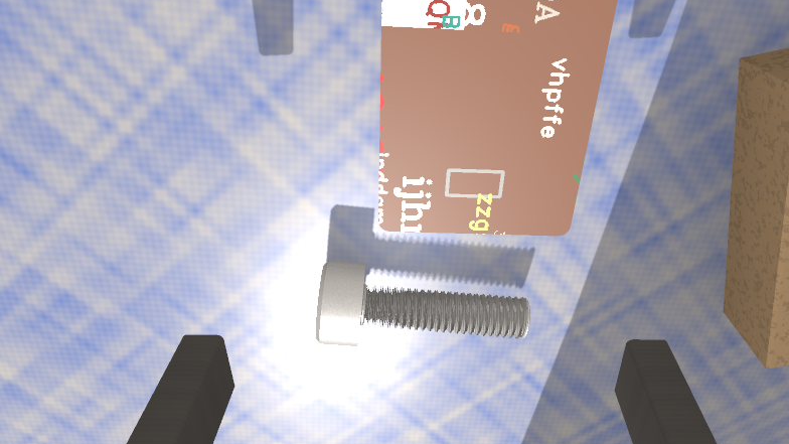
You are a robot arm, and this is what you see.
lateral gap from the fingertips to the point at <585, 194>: 4 cm right
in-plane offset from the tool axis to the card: 2 cm right / 3 cm up
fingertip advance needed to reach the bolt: 4 cm
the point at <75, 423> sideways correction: 12 cm left
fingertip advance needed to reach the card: 6 cm
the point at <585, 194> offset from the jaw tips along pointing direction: 6 cm
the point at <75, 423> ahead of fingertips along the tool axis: 5 cm
